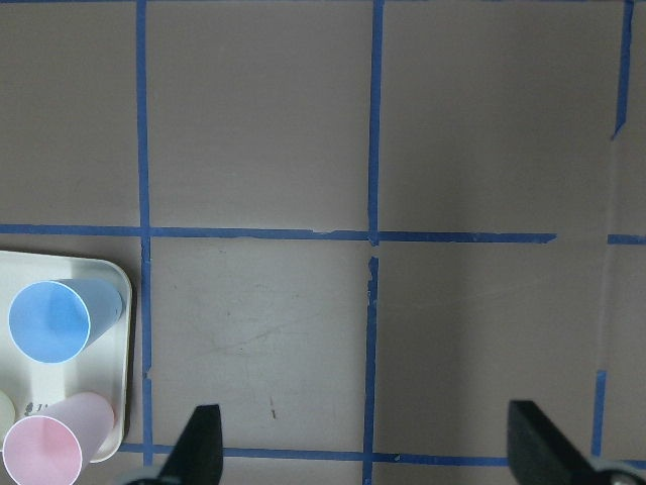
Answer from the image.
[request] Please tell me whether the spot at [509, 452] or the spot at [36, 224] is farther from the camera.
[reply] It would be the spot at [36, 224].
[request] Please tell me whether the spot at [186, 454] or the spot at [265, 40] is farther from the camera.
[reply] It would be the spot at [265, 40].
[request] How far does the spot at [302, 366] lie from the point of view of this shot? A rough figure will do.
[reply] The depth is 500 mm.
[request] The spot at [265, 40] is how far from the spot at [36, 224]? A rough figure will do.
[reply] They're about 309 mm apart.
